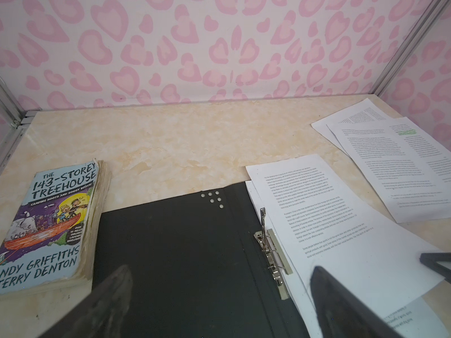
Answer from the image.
Query: Trimming the picture from its right side, which would disappear sooner: the black folder or the colourful paperback book?
A: the black folder B: the colourful paperback book
Result: A
Query: To approach the colourful paperback book from its side facing away from the gripper, should you come in from the right or left, in the camera's view?
A: left B: right
Result: A
